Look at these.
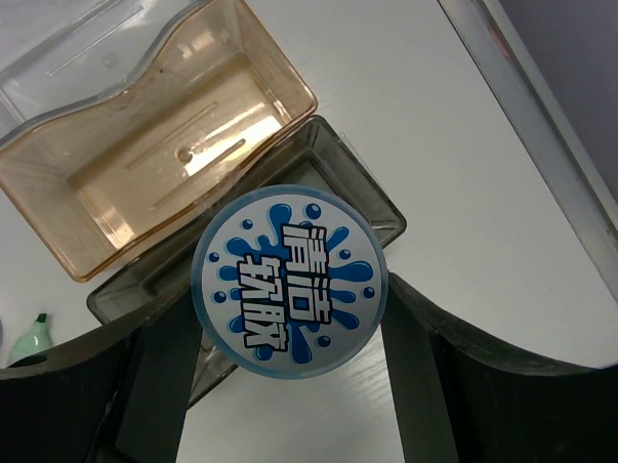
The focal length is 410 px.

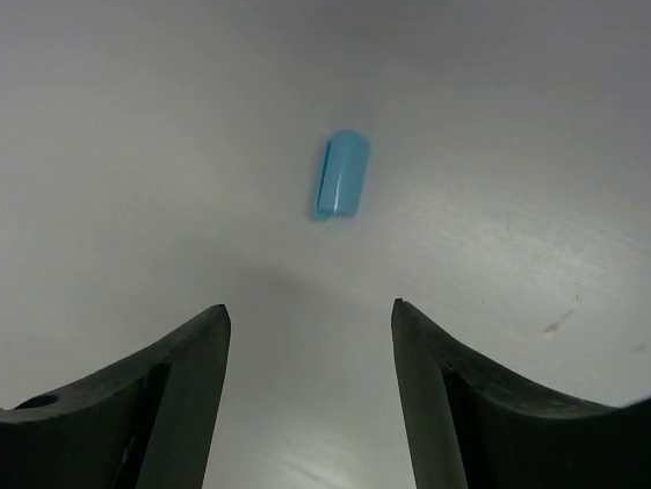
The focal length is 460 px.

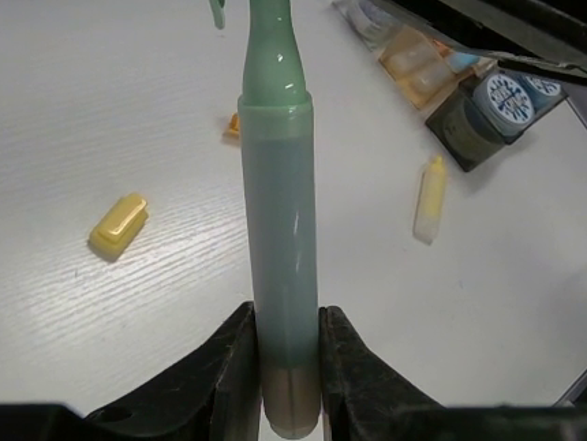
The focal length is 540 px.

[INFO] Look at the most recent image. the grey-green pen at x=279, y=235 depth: 4.1 in
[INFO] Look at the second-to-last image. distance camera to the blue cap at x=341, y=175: 8.7 in
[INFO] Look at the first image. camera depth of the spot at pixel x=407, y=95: 11.3 in
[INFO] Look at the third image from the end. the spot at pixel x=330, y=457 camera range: 11.0 in
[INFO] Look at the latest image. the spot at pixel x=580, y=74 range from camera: 4.2 in
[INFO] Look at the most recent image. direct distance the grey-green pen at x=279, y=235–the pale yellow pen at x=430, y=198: 17.2 in
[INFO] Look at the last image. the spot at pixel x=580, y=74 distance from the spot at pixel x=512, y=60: 0.9 in
